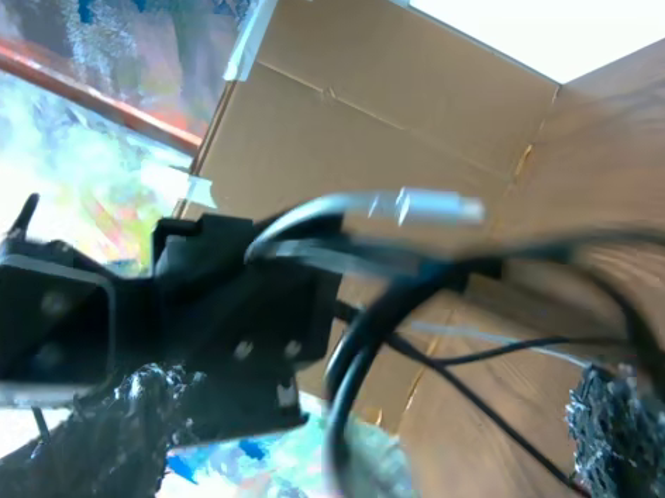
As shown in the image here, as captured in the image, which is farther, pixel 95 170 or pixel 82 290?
pixel 95 170

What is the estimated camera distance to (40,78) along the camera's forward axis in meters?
0.904

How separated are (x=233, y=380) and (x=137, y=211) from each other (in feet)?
2.734

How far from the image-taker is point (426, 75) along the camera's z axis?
2.933 ft

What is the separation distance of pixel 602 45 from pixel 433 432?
71.0cm

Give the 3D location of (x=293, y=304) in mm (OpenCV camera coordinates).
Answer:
(-15, 22, 181)

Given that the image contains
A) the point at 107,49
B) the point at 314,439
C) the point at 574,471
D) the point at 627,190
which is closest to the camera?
the point at 574,471

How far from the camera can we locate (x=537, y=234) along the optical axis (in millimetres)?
734

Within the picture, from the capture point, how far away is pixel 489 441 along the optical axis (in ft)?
2.032

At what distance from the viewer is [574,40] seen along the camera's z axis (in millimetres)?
731

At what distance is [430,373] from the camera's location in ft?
3.051

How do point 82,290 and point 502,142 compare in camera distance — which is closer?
point 82,290

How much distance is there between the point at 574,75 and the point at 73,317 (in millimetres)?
940

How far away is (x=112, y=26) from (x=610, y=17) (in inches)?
34.39

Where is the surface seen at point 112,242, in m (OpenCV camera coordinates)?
(-0.440, -0.013, 0.943)

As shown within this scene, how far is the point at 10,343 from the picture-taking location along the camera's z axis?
0.147m

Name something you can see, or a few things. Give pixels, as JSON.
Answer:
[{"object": "silver plug", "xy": [430, 207]}]

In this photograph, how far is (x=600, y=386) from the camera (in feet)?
0.272
